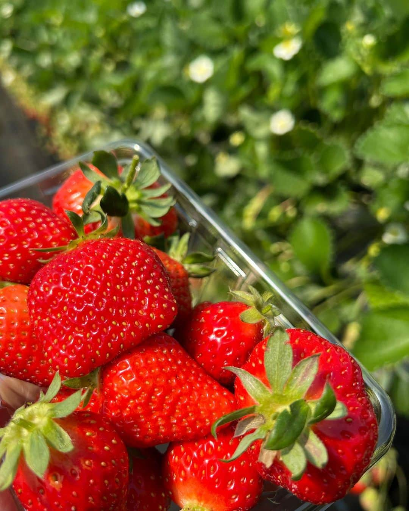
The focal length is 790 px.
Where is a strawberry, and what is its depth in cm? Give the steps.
Position in the image: (306, 414)
Endpoints: (275, 332), (336, 499)
Apparent size = √((336 - 275)² + (499 - 332)²) = 178 px
Physical size ≈ 4.7 cm
Distance = focal length · physical size / apparent size = 790 · 4.7 / 178 = 20.9 cm
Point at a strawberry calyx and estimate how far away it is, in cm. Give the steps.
Position in the image: (284, 410)
Endpoints: (280, 328), (292, 478)
Apparent size = √((292 - 280)² + (478 - 328)²) = 150 px
Physical size ≈ 3.9 cm
Distance = focal length · physical size / apparent size = 790 · 3.9 / 150 = 20.5 cm
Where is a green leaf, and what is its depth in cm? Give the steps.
Position in the image: (278, 360)
Endpoints: (277, 393), (279, 328)
Apparent size = √((279 - 277)² + (393 - 328)²) = 65 px
Physical size ≈ 1.7 cm
Distance = focal length · physical size / apparent size = 790 · 1.7 / 65 = 20.7 cm
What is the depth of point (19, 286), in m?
0.245
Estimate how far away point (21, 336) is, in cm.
23.6
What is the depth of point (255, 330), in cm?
23.8
